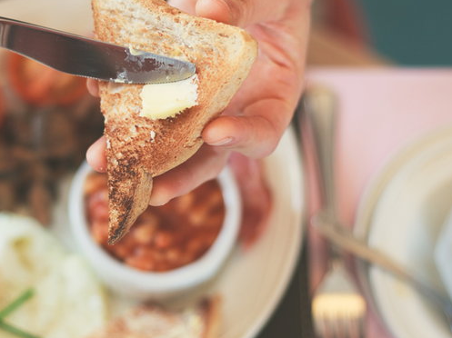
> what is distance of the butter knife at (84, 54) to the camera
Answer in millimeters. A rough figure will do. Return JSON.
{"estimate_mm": 361}
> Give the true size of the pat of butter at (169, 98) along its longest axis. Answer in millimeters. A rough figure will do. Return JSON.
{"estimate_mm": 27}
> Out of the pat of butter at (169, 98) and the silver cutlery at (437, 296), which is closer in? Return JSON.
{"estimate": "pat of butter"}
